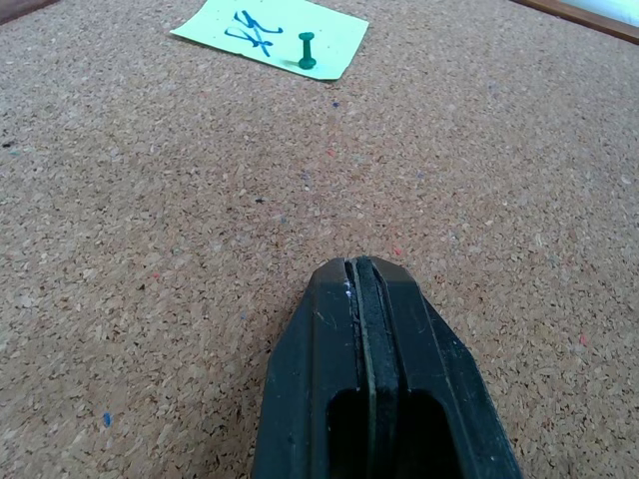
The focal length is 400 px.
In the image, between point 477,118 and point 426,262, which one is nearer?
point 426,262

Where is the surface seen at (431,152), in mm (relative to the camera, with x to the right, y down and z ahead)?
(41, -33, 144)

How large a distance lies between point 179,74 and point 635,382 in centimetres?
17.7

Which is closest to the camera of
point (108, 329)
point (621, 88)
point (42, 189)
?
point (108, 329)

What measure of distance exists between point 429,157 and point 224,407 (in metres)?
0.107

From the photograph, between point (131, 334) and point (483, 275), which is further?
point (483, 275)

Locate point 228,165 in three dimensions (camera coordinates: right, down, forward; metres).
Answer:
(-0.029, -0.024, 0.126)

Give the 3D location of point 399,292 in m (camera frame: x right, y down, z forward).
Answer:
(0.015, 0.010, 0.075)

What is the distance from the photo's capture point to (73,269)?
3.83 inches

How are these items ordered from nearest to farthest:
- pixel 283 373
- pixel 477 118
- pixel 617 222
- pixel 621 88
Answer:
1. pixel 283 373
2. pixel 617 222
3. pixel 477 118
4. pixel 621 88

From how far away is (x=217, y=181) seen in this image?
121mm

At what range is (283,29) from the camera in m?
0.179

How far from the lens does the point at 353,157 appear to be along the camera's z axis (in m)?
0.136

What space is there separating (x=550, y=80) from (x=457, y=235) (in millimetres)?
124

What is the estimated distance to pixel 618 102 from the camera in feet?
0.615

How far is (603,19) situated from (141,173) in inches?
11.39

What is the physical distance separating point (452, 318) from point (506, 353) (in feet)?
0.052

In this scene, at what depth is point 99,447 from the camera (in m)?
0.077

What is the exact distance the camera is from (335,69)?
166 millimetres

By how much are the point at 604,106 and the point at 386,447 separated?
200 millimetres

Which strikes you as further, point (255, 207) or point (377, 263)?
point (255, 207)

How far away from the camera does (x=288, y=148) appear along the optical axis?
0.441 ft

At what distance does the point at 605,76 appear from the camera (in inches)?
7.94
